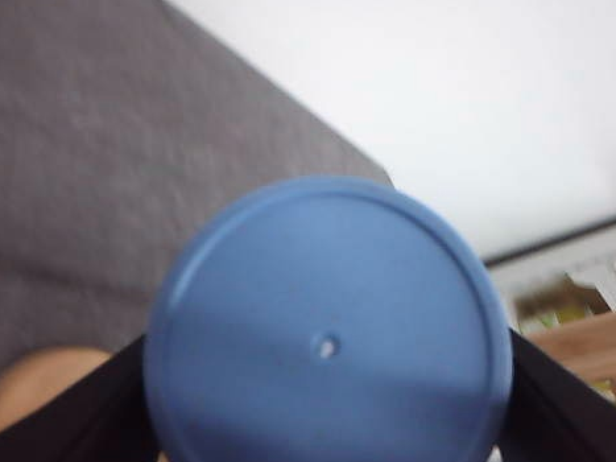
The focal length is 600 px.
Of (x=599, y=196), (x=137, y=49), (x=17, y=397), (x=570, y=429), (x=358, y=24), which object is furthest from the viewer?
(x=599, y=196)

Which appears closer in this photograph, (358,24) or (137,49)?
(137,49)

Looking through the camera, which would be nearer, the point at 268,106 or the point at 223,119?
the point at 223,119

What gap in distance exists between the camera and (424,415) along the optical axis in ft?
0.297

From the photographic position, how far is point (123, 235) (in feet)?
1.600

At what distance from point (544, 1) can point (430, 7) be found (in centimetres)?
15.5

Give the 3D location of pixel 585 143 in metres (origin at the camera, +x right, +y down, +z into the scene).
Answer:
(0.527, -0.167, 1.122)

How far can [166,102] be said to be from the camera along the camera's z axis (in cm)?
60.5

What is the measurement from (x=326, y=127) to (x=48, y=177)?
566 millimetres

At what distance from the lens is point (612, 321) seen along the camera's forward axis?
244 millimetres

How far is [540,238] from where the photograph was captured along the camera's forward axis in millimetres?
1521

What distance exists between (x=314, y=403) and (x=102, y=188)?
43.5cm

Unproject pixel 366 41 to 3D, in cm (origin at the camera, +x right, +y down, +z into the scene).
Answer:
(7.7, -25.2, 78.3)

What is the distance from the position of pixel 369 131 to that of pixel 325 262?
913 millimetres

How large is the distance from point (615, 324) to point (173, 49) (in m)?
0.544

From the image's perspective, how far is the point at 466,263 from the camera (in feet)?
0.310

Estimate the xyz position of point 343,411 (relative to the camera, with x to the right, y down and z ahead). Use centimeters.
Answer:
(0.5, 2.6, 9.0)

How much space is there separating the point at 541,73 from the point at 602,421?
3.007 ft

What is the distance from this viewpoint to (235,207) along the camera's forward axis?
96 millimetres

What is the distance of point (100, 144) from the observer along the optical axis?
0.503m

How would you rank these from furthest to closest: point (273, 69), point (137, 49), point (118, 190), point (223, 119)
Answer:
1. point (273, 69)
2. point (223, 119)
3. point (137, 49)
4. point (118, 190)

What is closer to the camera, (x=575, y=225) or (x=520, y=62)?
(x=520, y=62)

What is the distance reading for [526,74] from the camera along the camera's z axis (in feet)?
2.957
